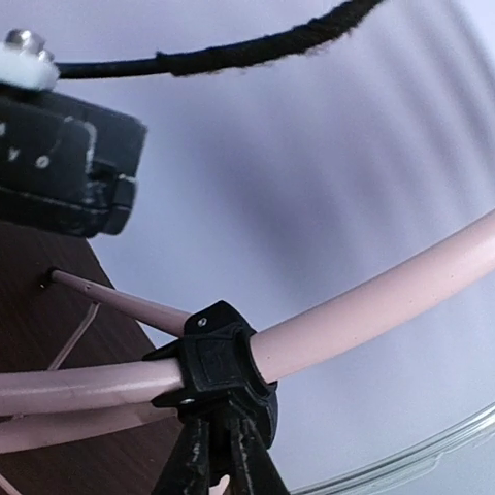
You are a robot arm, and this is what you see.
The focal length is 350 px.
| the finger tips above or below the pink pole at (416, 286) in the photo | below |
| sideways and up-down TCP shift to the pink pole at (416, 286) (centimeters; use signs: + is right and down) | [6.1, -3.7] |
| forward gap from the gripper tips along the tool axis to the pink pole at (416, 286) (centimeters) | 1.9 |
